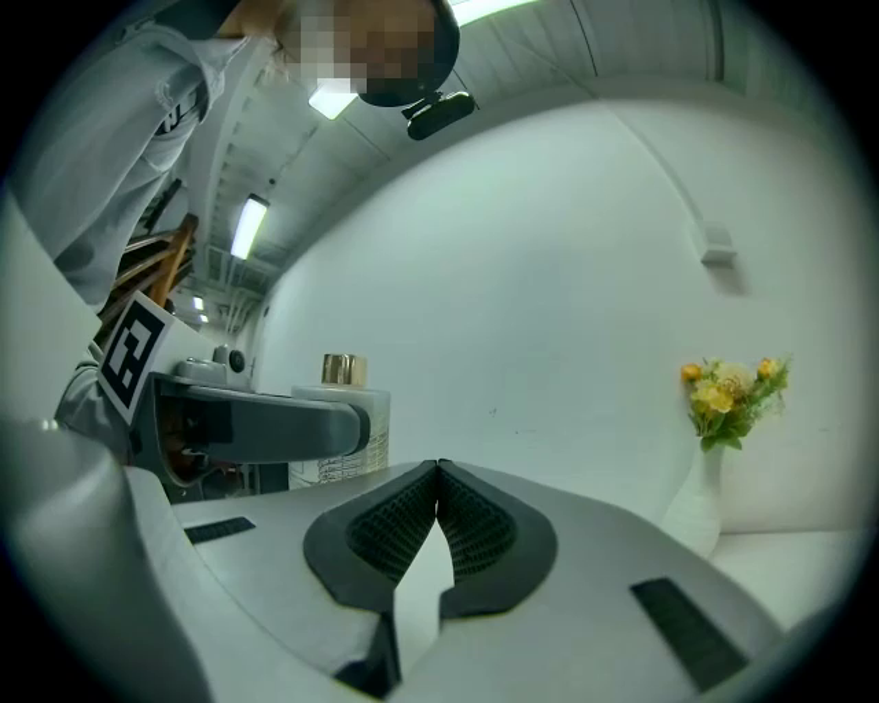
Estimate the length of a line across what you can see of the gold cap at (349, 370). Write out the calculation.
Physical span ~ 2.9 cm
Opposite edges: (322, 367), (366, 372)
Span in pixels = sqrt((366 - 322)**2 + (372 - 367)**2) = 44 px
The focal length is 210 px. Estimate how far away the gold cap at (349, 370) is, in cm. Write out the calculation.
Distance from the camera = focal length * physical span / span in pixels = 210 * 2.9 / 44 = 13.8 cm
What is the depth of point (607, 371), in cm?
33.0
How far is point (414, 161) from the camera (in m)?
0.924
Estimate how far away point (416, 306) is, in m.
0.637
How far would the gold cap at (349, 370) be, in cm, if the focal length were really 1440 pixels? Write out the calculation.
Distance from the camera = focal length * physical span / span in pixels = 1440 * 2.9 / 44 = 94.9 cm
